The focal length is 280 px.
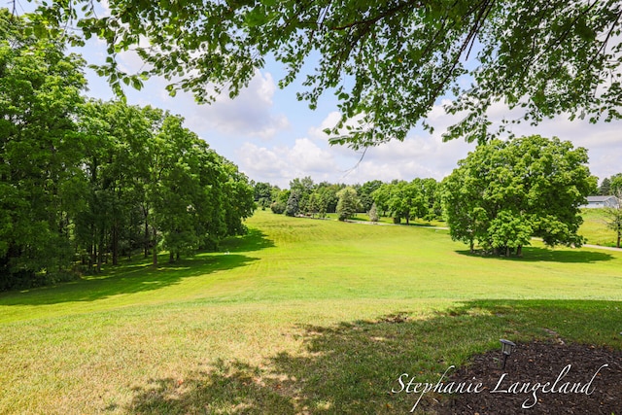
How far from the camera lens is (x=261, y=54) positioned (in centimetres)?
420

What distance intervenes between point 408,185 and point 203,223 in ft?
191

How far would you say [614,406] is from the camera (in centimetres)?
323

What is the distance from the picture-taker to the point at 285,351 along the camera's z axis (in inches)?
205

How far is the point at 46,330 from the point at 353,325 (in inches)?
300

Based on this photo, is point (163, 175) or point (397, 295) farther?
point (163, 175)

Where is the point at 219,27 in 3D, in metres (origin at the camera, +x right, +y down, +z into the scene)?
(-1.07, -2.09, 3.25)

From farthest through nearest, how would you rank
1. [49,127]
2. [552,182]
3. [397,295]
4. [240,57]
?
[552,182]
[49,127]
[397,295]
[240,57]

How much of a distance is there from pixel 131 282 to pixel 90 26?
19104mm

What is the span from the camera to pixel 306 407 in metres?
3.56

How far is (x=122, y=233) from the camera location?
3031cm

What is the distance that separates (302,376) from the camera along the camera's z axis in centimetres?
427

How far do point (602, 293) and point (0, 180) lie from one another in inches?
1193

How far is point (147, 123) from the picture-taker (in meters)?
24.4

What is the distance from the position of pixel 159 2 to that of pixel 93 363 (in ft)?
18.6

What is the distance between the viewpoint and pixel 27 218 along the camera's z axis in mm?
14828

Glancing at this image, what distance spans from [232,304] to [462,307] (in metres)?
7.61

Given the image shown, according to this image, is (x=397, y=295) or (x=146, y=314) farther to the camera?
(x=397, y=295)

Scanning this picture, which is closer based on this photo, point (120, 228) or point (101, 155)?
point (101, 155)

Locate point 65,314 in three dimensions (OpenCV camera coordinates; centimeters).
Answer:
(-881, 384, 1002)

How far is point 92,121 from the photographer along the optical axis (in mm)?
18547

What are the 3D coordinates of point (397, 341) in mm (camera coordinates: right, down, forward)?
(1712, 2639, 5496)

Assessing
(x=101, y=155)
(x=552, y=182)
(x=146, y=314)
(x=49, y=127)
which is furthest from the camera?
(x=552, y=182)
